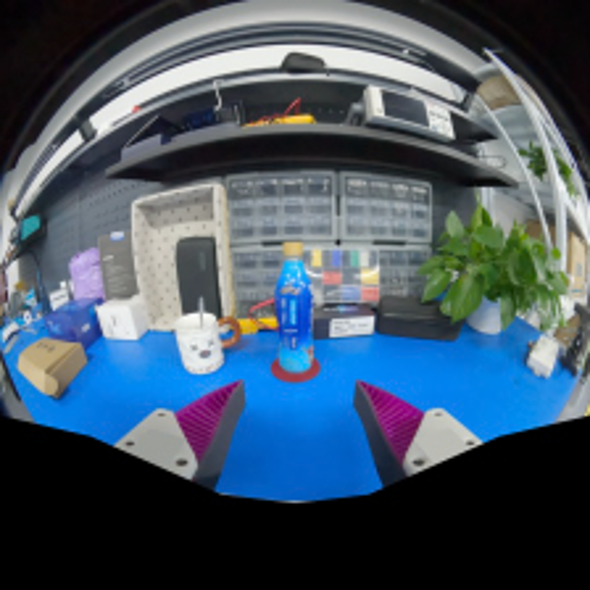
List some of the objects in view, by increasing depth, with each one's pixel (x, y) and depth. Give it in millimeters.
- blue plastic bottle: [293, 296]; 344 mm
- white mug: [201, 351]; 360 mm
- red round coaster: [314, 367]; 402 mm
- white box: [119, 320]; 460 mm
- black box: [396, 314]; 476 mm
- black rectangular case: [196, 256]; 485 mm
- black box: [338, 320]; 492 mm
- beige pegboard bin: [159, 219]; 526 mm

